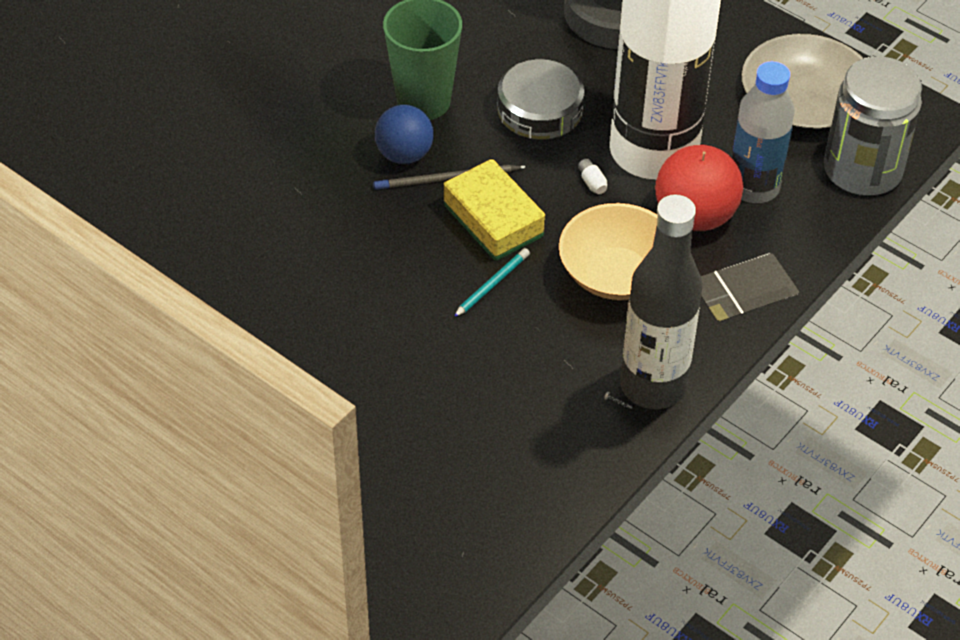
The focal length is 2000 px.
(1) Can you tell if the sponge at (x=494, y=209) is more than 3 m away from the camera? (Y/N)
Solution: N
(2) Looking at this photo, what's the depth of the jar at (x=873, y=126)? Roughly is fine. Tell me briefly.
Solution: Somewhere near 1.9 m.
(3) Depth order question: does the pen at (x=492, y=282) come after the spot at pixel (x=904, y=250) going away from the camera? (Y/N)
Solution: N
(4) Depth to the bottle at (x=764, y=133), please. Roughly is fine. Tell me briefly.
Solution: Somewhere near 1.9 m.
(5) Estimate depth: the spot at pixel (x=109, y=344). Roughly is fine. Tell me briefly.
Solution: Maybe 1.3 m.
